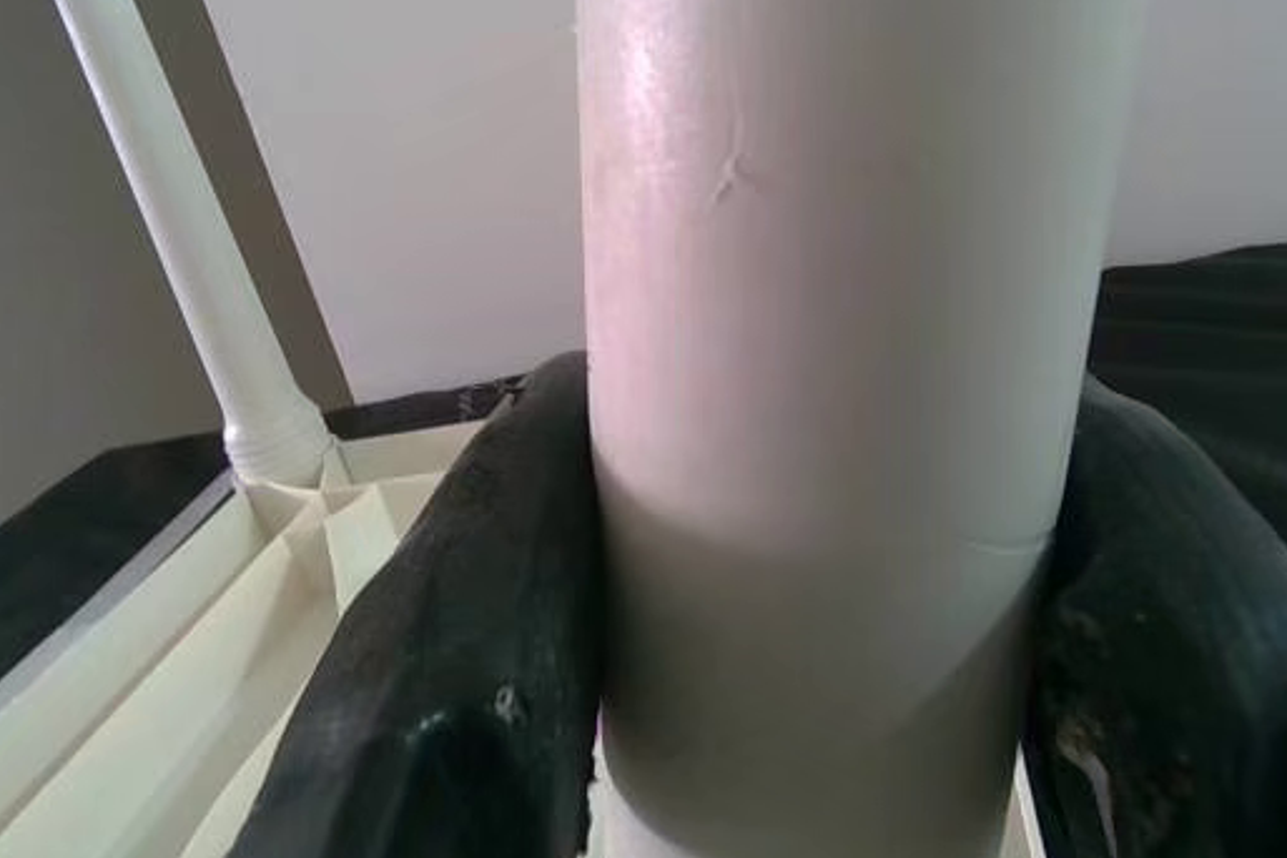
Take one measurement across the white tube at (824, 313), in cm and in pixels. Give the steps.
Real span ~ 3.3 cm
Endpoints: (588, 313), (1090, 313)
Apparent span = 1090 - 588 = 502 px
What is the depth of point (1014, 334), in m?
0.062
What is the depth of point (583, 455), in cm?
7.4
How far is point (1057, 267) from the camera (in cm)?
6.2
